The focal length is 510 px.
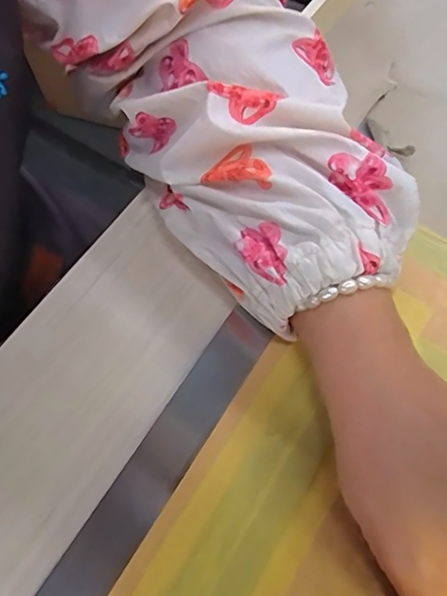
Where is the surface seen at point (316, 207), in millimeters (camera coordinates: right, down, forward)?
(34, -33, 183)

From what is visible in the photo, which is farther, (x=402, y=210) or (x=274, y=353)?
(x=274, y=353)

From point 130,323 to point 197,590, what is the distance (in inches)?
4.24

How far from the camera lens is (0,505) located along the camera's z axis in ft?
0.679

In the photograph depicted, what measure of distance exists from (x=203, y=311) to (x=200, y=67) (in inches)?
4.26

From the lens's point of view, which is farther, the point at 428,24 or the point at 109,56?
the point at 428,24

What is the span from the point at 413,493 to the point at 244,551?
0.071m

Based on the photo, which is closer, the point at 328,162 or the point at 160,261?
the point at 328,162

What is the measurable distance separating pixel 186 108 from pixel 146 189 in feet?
0.204

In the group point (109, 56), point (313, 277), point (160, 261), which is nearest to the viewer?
point (313, 277)

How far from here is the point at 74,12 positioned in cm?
19.6

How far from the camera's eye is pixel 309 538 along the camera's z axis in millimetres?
199

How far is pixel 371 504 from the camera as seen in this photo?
0.169 meters

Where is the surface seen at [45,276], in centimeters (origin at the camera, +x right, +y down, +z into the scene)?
(-8.3, -1.1, 24.1)

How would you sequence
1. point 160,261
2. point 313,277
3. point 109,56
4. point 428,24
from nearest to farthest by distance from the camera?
point 313,277 → point 109,56 → point 160,261 → point 428,24

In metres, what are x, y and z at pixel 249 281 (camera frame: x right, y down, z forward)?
(0.010, -0.007, 0.199)

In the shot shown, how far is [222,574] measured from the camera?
19.5cm

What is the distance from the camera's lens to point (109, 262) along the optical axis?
0.249 metres

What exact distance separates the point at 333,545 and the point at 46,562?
107mm

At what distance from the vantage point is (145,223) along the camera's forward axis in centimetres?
25.6

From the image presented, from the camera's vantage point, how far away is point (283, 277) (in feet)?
0.615

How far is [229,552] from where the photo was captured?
198 millimetres

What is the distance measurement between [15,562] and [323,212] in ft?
0.563
